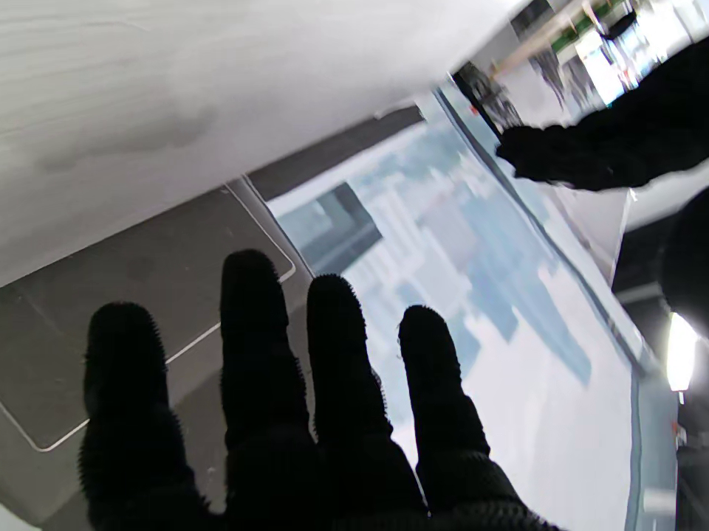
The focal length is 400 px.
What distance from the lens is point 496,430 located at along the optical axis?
2.223 ft

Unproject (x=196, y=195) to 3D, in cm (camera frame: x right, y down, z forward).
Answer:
(-19.7, -8.7, 52.0)

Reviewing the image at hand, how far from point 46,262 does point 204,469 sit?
9.95 inches

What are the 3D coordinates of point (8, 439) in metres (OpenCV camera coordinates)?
(-0.293, 0.148, 0.357)

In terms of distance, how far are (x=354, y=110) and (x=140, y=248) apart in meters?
0.384

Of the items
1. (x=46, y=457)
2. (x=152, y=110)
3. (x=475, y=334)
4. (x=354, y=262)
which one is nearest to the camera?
(x=152, y=110)

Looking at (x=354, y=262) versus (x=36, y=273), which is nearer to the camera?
(x=36, y=273)

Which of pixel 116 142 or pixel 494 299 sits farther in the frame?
pixel 494 299

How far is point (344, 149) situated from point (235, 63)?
440 mm

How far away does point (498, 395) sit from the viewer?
711mm

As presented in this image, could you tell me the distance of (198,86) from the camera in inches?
11.99

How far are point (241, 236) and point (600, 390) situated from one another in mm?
876

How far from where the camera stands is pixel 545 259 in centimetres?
100.2

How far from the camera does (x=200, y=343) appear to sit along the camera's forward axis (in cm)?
47.1

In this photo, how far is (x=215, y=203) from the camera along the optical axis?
544 mm

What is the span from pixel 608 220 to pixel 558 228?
1286mm

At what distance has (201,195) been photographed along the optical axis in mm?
536

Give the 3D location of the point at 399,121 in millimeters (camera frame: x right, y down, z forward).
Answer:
(100, -313, 871)

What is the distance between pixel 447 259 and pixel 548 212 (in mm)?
517

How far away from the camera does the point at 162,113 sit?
30.5 cm

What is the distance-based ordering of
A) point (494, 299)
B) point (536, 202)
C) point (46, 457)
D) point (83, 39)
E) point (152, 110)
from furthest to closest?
point (536, 202)
point (494, 299)
point (46, 457)
point (152, 110)
point (83, 39)

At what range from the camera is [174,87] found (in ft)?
0.937
